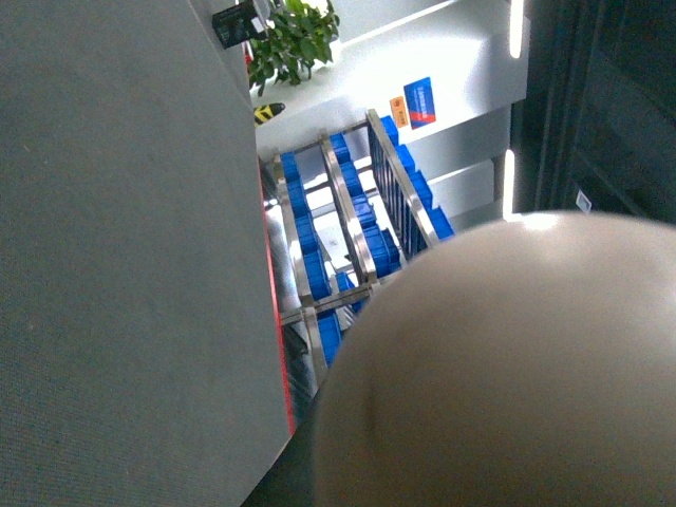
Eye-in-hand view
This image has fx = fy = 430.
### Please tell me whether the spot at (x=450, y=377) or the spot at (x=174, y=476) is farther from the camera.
Looking at the spot at (x=450, y=377) and the spot at (x=174, y=476), the one further back is the spot at (x=174, y=476).

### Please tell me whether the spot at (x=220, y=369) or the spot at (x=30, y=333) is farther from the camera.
Looking at the spot at (x=220, y=369) and the spot at (x=30, y=333), the one further back is the spot at (x=220, y=369).

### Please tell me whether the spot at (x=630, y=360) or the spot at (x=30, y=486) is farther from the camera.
Looking at the spot at (x=630, y=360) and the spot at (x=30, y=486), the one further back is the spot at (x=30, y=486).

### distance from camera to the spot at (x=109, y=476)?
Seen from the camera, the spot at (x=109, y=476) lies at a depth of 11.7 inches.

